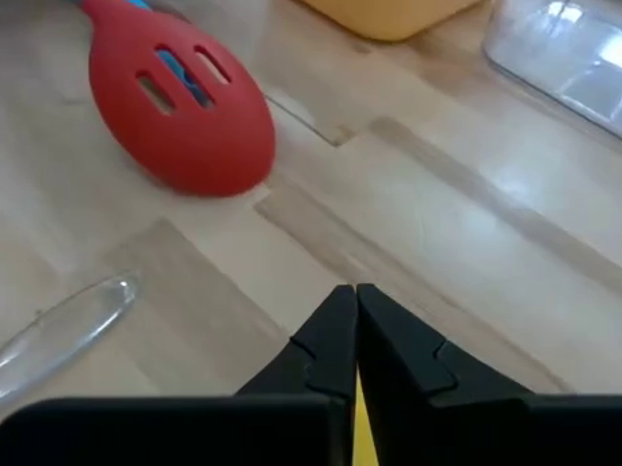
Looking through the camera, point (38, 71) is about twenty-three centimetres away.
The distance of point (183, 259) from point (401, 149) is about thirteen centimetres.
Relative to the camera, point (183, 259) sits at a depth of eighteen centimetres.
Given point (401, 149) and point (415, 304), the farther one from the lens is point (401, 149).
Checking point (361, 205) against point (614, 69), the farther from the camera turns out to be point (614, 69).
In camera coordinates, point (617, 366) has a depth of eighteen centimetres.
